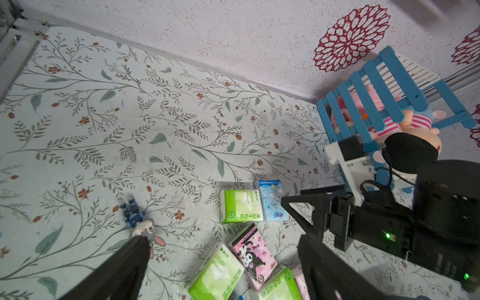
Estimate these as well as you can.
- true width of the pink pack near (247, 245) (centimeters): 5
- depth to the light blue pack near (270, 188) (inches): 13
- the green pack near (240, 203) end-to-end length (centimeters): 8
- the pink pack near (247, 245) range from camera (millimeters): 280
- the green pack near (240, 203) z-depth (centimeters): 30
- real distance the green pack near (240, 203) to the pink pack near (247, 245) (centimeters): 6
